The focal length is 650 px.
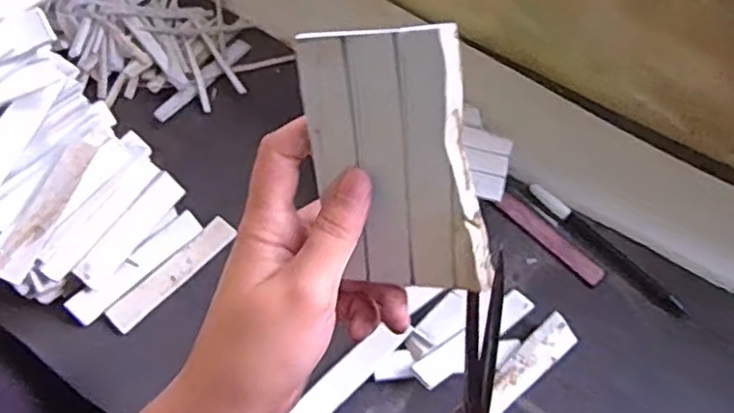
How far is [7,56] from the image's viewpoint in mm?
421

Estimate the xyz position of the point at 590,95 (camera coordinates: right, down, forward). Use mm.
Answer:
(207, -103, 604)

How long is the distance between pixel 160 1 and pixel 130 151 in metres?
0.213

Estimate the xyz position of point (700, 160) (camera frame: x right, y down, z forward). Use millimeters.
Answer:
(301, -41, 589)

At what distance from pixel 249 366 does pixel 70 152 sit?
28.2cm

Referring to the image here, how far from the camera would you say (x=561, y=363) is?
1.531 feet

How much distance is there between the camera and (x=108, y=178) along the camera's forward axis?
1.538 feet

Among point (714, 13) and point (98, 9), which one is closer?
point (714, 13)

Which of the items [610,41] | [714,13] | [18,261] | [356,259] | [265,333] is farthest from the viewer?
[610,41]

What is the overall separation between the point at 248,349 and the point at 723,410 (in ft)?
1.207

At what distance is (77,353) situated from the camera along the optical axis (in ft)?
1.490

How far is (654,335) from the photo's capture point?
1.581 ft

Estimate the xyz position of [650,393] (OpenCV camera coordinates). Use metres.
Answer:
(0.199, 0.131, 0.458)

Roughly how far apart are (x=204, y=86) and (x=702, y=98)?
0.424m

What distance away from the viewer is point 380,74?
248 millimetres

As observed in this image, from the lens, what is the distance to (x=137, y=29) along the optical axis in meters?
0.585

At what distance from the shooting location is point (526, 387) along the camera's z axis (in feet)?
1.484

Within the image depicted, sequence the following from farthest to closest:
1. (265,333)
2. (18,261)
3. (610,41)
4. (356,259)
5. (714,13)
(610,41) → (714,13) → (18,261) → (356,259) → (265,333)

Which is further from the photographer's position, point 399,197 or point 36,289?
point 36,289

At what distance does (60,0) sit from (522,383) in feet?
1.651

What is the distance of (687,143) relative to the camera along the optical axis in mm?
581

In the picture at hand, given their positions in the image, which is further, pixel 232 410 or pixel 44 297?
pixel 44 297

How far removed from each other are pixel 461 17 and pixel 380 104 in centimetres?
40.8
